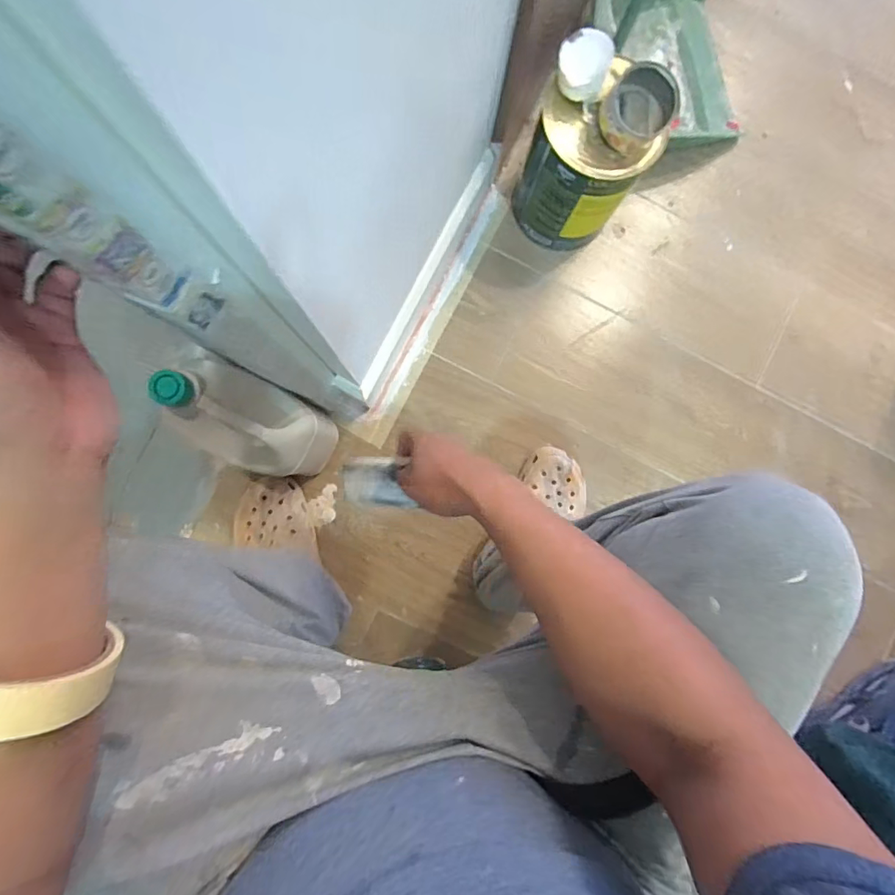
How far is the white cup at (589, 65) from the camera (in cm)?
58.8
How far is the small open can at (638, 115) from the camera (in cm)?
58.9
